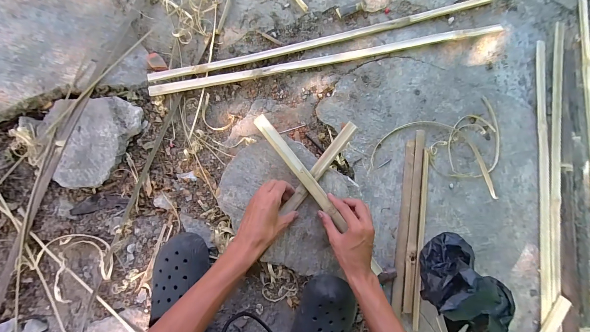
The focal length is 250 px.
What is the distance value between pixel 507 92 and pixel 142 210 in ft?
3.171

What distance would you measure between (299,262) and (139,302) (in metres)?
0.359

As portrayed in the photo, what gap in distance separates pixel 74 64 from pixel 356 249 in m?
0.737

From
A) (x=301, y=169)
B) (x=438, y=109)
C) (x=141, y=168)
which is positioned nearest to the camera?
(x=301, y=169)

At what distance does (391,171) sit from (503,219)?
297 mm

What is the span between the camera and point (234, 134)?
59.9 centimetres

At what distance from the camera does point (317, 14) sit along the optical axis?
2.167ft

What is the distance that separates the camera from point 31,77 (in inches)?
21.75

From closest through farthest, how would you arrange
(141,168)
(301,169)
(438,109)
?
(301,169) → (141,168) → (438,109)

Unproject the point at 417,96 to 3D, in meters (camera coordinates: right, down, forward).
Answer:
(0.310, -0.175, 0.637)

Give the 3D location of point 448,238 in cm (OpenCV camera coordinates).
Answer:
(34.2, 16.2, 56.1)

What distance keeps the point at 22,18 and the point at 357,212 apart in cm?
87.0

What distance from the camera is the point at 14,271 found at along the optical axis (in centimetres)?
52.7

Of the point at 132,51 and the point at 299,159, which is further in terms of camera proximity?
the point at 132,51

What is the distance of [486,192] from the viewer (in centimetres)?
60.5

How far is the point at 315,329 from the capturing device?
49.7cm

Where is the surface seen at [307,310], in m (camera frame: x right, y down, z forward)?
(0.027, 0.296, 0.516)

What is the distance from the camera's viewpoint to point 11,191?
0.546m

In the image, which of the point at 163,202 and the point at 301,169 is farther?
the point at 163,202

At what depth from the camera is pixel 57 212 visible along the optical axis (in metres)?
0.551

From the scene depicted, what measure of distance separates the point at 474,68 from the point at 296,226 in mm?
626

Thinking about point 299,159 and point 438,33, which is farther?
point 438,33

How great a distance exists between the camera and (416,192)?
1.931 ft
